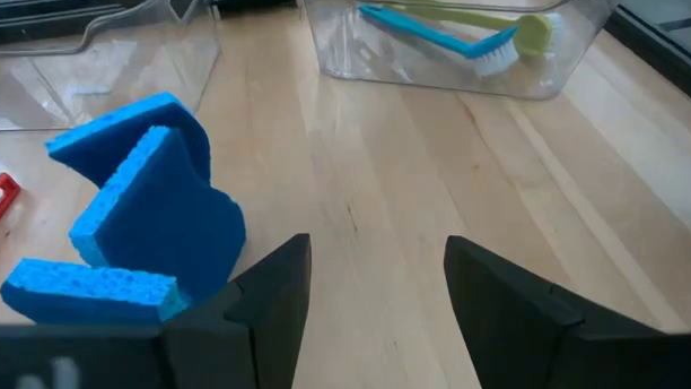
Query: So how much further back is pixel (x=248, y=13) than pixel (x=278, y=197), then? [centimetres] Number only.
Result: 17.6
